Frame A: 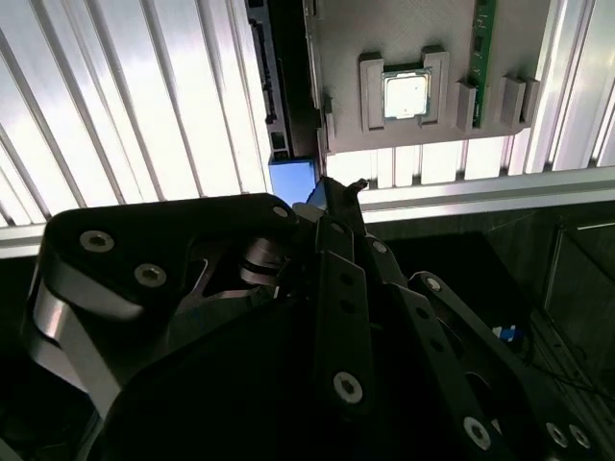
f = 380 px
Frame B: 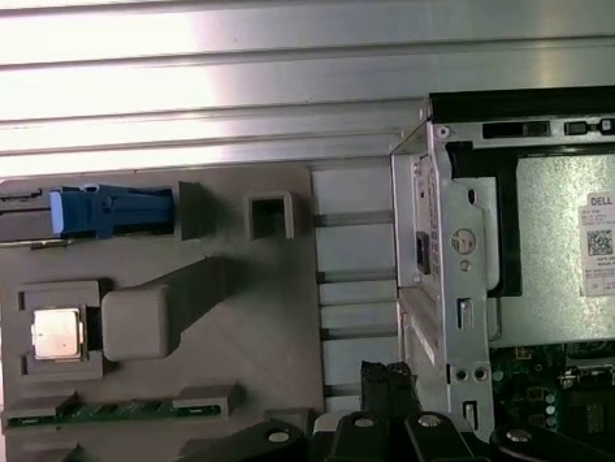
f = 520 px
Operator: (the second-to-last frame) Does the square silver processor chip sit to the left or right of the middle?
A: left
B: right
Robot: B
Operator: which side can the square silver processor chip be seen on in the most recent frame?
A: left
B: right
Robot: A
